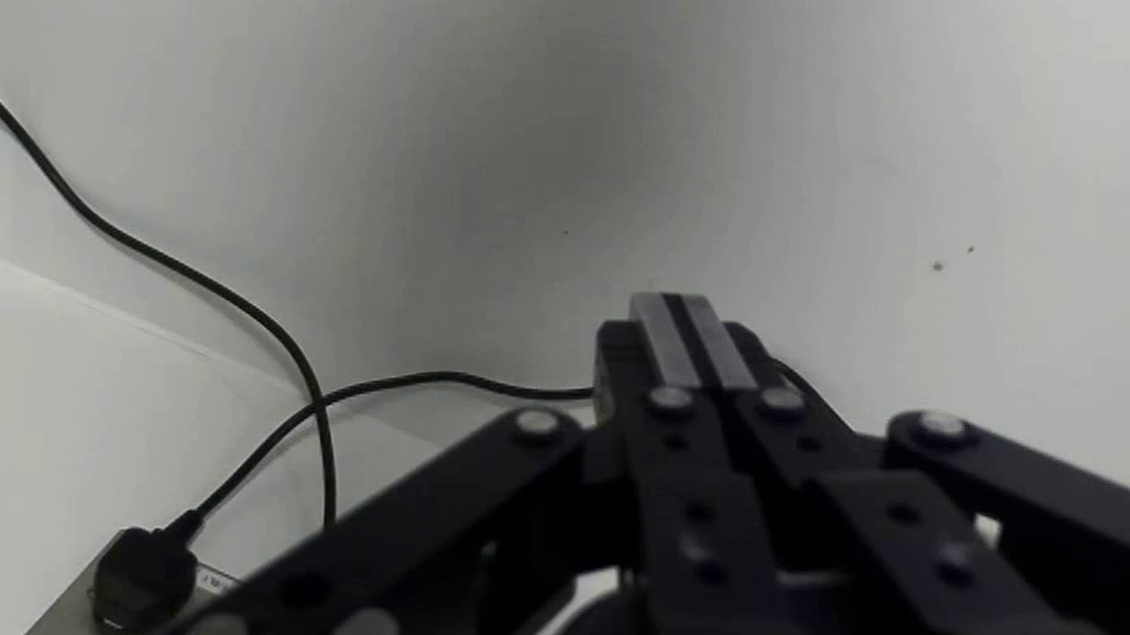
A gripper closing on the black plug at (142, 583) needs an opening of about 4.9 cm.
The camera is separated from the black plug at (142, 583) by 47.6 cm.
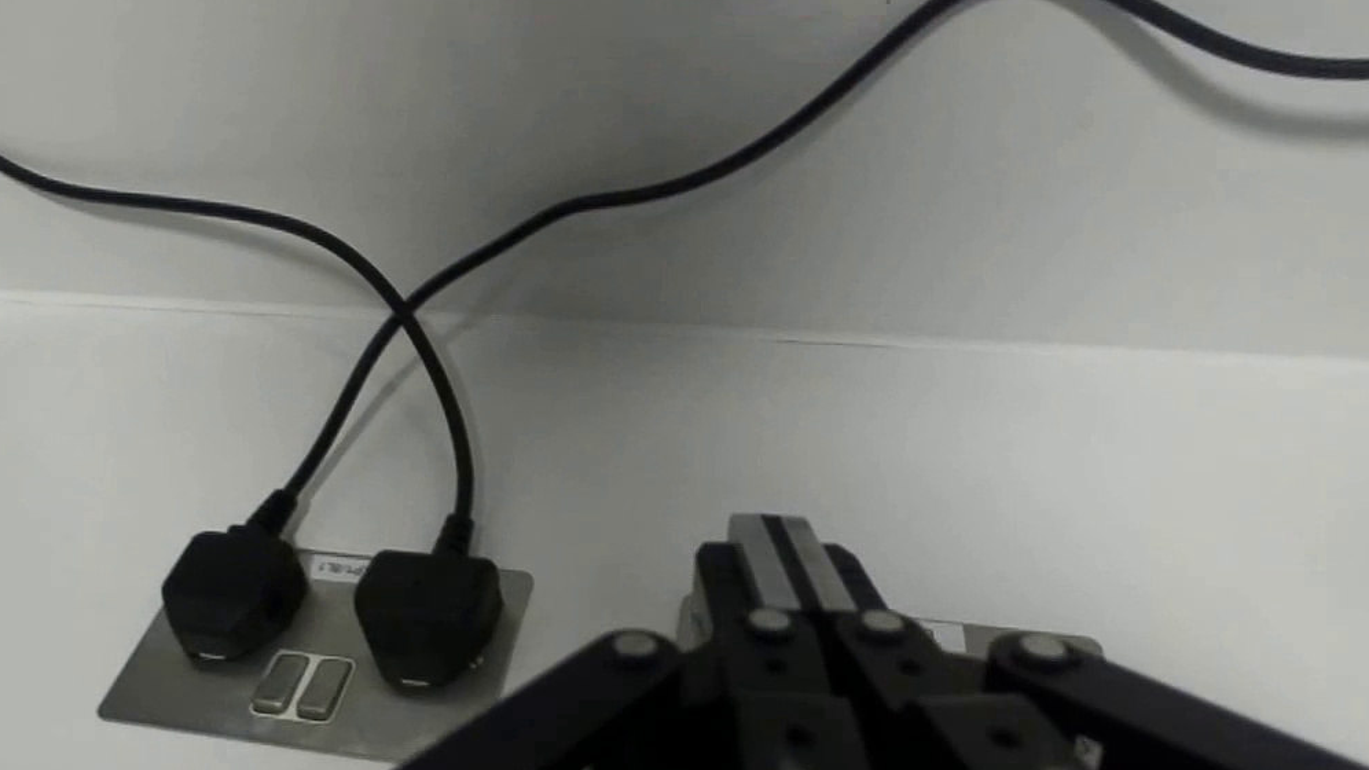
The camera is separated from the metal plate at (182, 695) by 34.6 cm.
